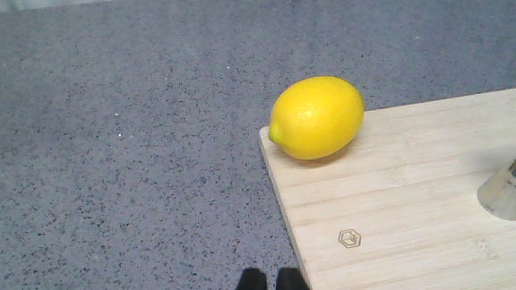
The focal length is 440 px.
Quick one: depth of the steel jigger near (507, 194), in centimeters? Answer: 34.3 centimeters.
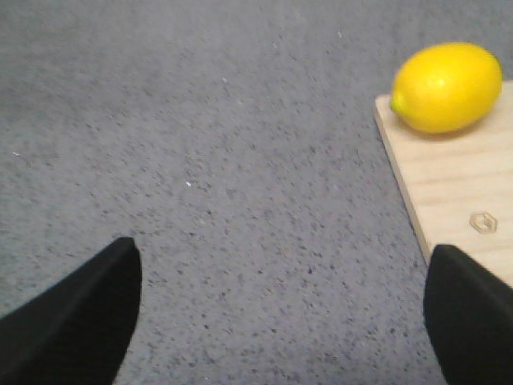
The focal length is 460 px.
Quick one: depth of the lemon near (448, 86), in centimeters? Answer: 32.2 centimeters.
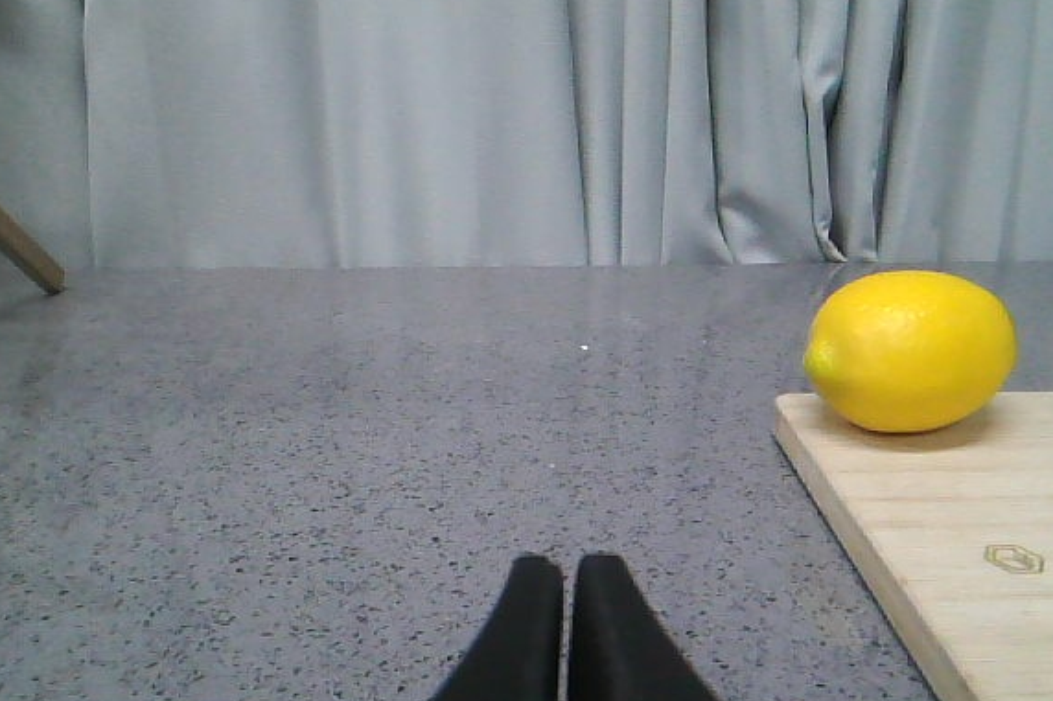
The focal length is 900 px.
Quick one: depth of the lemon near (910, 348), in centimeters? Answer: 33.6 centimeters.
